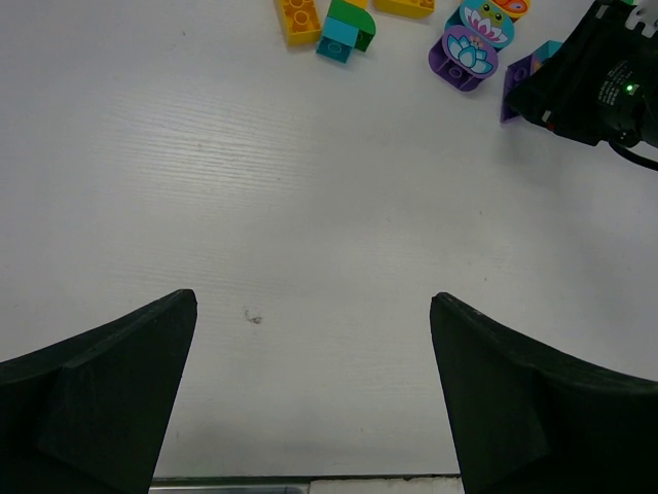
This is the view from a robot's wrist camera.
What's the distance to the surface at 256,303 from the camera position? [millimetres] Roughly is fine. Spell it out.
Answer: three hundred sixty-one millimetres
What's the distance to the surface at 38,281 from the camera position? [millimetres] Roughly is fine. Spell it out.
Answer: three hundred twenty-seven millimetres
What's the distance to the surface at 43,114 from the camera position? [millimetres] Roughly is fine. Spell it out.
Answer: three hundred thirty-five millimetres
What's the distance to the surface at 143,425 from the camera position? [millimetres] Roughly is fine. Spell it out.
Answer: one hundred eight millimetres
What's the distance to the surface at 240,355 from the camera position? [millimetres] Roughly is fine. Spell it out.
Answer: three hundred fifty-six millimetres
What's the distance to the surface at 376,48 from the camera position? [millimetres] Roughly is fine. Spell it out.
Answer: three hundred ninety-eight millimetres
